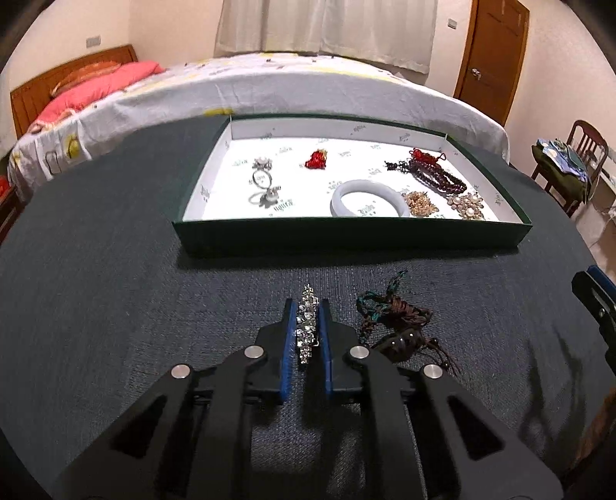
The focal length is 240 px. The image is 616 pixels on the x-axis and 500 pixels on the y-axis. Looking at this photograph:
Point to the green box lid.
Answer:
(528, 227)

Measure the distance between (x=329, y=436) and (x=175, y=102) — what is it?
659 mm

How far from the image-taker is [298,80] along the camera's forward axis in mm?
433

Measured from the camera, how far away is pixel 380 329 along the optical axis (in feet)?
0.43

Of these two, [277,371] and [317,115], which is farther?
[317,115]

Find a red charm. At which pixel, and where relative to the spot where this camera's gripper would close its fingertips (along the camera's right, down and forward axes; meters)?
(317, 159), offset (0.010, -0.130, 0.109)

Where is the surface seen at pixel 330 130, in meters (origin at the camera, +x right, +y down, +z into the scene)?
(0.030, -0.160, 0.294)

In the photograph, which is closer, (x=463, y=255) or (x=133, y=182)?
(x=463, y=255)

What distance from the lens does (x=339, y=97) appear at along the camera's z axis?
0.45 m

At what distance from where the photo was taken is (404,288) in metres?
0.15

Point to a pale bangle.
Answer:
(368, 197)

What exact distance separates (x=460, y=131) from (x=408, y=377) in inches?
26.47

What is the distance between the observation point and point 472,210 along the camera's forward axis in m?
0.20

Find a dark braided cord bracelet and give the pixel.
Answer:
[397,325]

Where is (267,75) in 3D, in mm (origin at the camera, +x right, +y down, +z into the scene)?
(-90, -392, 425)

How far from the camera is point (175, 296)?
0.14 m

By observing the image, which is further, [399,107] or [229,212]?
[399,107]

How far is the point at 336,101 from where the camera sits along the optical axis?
45.9 cm

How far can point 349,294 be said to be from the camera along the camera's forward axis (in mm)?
147

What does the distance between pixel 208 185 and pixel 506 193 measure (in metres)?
0.33

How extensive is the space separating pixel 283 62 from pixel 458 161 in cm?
77.2
